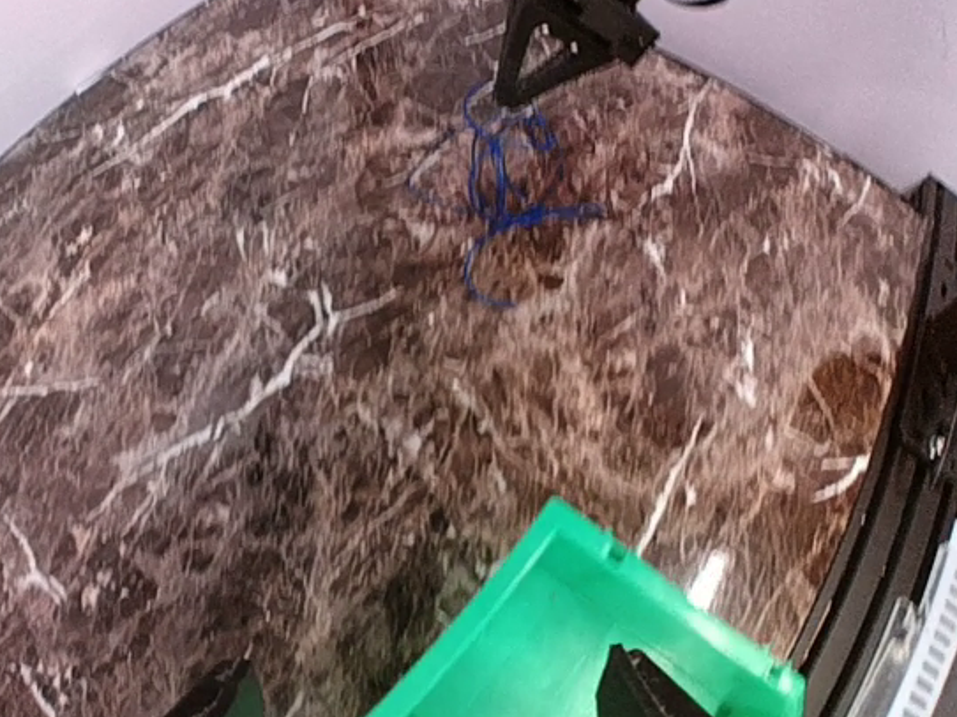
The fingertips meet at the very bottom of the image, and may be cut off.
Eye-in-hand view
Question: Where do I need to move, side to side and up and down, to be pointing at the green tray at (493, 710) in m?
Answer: 0.034 metres right and 0.171 metres down

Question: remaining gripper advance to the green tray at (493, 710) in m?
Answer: 0.109 metres

